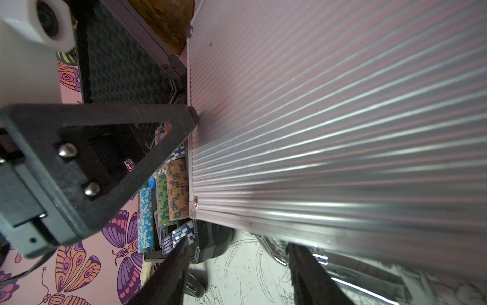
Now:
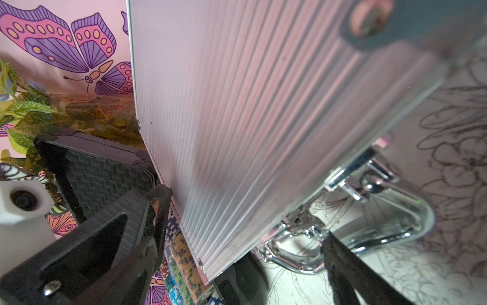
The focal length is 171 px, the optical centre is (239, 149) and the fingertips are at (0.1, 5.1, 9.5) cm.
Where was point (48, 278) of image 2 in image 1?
[67, 139]
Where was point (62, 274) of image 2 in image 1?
[80, 143]
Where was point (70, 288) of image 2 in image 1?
[83, 162]
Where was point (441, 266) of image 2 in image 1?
out of view
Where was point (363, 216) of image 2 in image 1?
[358, 261]
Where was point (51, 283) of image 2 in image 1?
[68, 145]
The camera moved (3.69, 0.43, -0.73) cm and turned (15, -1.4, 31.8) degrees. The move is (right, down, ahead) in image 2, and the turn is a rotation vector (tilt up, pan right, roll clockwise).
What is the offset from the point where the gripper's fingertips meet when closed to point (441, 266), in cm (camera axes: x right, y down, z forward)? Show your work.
Same point in image 1: out of view, so can't triangulate
Estimated depth ≈ 8.0 cm
Right of the camera ≈ 9.4 cm
Down from the camera ≈ 5.1 cm
Offset = (right, down, depth) - fingertips = (9.4, 5.1, 8.0) - (0.1, 5.1, 9.5) = (9.3, 0.0, -1.5) cm
Would closing now pinch that exact spot? no
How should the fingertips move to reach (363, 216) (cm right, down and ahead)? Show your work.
Same point in image 1: (358, 261)
Lens distortion: small, but non-square pixels can throw off triangulation
Estimated depth ≈ 10.1 cm
Right of the camera ≈ 7.4 cm
Down from the camera ≈ 3.7 cm
Offset = (right, down, depth) - fingertips = (7.4, 3.7, 10.1) - (0.1, 5.1, 9.5) = (7.3, -1.4, 0.6) cm
Would closing now pinch that exact spot? no
